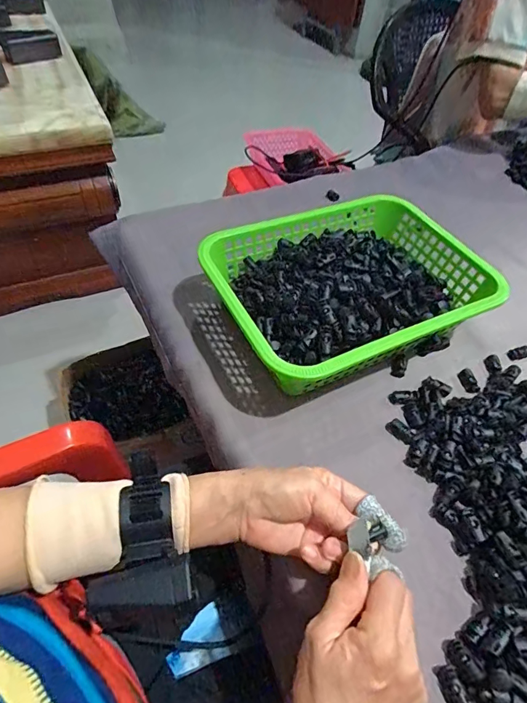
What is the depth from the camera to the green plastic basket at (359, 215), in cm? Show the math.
Opposite edges: (250, 346), (469, 248)
Real size across the view ≈ 28.0 cm
Size in pixels = √((469 - 250)² + (346 - 248)²) = 240 px
Focal length ≈ 420 px
Depth = focal length × real size / size in pixels = 420 × 28.0 / 240 = 49.0 cm
